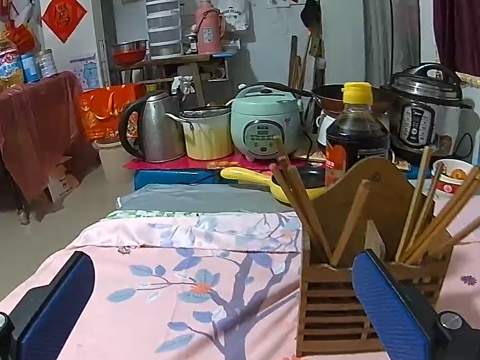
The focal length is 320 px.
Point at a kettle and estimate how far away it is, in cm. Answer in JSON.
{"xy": [160, 141], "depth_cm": 102.3}
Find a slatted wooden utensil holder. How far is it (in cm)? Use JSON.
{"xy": [334, 325], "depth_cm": 27.7}
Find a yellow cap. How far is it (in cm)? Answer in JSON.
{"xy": [354, 92], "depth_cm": 32.8}
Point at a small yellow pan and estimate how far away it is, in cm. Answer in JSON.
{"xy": [311, 174], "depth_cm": 73.6}
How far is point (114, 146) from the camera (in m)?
1.931
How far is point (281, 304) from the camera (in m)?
0.370
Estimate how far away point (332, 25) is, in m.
2.016
